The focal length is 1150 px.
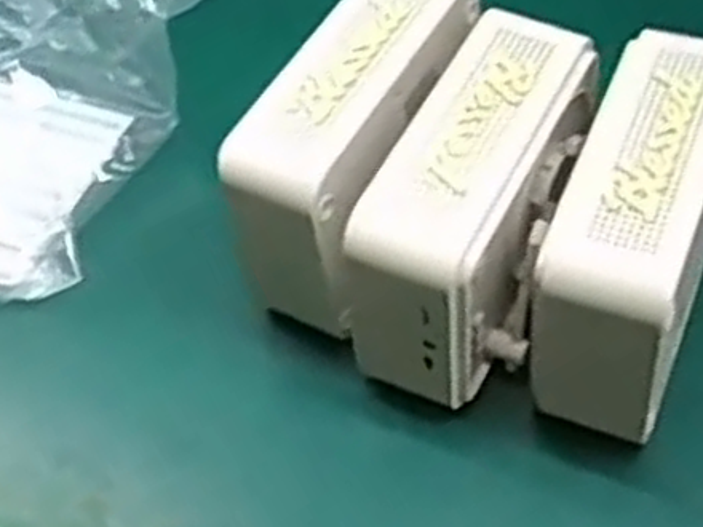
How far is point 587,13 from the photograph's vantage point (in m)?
0.957

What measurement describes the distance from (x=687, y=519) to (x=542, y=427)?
0.061 meters

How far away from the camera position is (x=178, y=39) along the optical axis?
119.9cm

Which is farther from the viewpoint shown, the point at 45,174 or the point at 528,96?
the point at 45,174

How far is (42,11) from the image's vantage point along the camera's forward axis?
20.18 inches

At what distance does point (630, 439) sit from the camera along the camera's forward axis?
417 millimetres

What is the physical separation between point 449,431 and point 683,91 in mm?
154

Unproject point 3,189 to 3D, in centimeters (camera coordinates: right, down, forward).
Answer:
(-15.7, -3.4, 52.0)

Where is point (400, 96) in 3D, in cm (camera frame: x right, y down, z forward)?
(1.8, -6.1, 42.1)

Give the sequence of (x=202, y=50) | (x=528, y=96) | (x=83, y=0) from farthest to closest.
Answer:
(x=202, y=50), (x=83, y=0), (x=528, y=96)

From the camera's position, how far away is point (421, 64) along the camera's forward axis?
0.427m

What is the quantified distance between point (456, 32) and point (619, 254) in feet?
0.413

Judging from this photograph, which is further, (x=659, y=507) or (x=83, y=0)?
(x=83, y=0)

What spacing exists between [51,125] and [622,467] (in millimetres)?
304

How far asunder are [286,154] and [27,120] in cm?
19.2

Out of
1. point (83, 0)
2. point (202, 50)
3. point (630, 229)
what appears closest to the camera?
point (630, 229)

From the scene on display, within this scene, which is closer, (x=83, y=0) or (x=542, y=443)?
(x=542, y=443)

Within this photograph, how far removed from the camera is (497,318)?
17.21 inches

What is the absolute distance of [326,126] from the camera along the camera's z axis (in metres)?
0.406

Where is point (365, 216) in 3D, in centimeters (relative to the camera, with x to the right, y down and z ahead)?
(0.5, -1.6, 38.1)

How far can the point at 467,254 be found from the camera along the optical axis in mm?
370

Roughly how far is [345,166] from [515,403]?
0.377ft

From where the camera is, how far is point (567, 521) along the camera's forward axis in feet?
1.397
